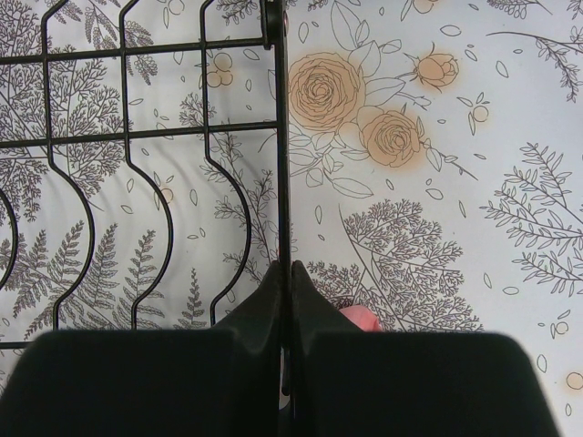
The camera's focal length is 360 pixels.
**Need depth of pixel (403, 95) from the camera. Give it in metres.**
0.172 m

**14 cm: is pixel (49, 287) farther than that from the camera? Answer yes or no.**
Yes

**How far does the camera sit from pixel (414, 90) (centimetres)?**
17.2 cm

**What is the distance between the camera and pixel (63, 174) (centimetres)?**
18.0 cm

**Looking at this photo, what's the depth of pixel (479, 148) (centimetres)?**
17.1 cm

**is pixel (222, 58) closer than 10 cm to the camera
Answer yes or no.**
No

